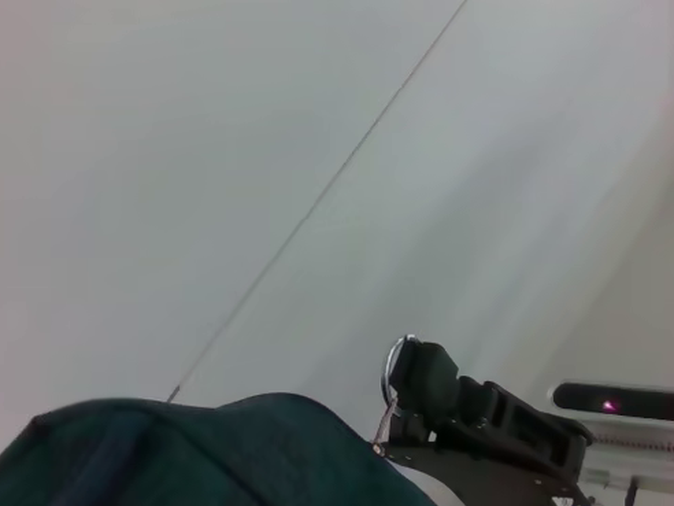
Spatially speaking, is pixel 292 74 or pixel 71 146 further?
pixel 292 74

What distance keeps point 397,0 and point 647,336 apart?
3.976ft

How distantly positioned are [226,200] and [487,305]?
26.71 inches

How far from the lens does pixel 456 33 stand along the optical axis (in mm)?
779

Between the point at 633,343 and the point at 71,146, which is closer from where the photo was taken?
the point at 71,146

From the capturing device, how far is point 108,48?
48.6cm

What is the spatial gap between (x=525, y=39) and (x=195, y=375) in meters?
0.490

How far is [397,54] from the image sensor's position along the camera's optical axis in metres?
0.721

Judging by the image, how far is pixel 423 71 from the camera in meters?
0.768

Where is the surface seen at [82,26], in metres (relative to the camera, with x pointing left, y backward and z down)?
(0.143, -0.465, -0.127)

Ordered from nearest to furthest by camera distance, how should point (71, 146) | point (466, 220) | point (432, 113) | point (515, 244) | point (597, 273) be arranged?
point (71, 146) < point (432, 113) < point (466, 220) < point (515, 244) < point (597, 273)

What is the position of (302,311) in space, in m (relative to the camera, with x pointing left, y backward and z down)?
(0.034, -0.817, 0.058)

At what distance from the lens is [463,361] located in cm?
128.3

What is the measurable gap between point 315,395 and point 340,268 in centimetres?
18.4

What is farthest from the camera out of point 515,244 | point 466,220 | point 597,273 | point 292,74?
point 597,273

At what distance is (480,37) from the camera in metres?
0.817

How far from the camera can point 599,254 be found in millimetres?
1568

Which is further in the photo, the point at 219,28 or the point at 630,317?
the point at 630,317

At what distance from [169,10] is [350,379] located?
58.4cm

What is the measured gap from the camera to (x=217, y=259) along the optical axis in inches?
26.26

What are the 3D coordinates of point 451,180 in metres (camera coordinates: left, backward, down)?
(-0.126, -0.924, -0.080)

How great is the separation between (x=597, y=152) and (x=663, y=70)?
0.170m

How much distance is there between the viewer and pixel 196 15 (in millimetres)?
525
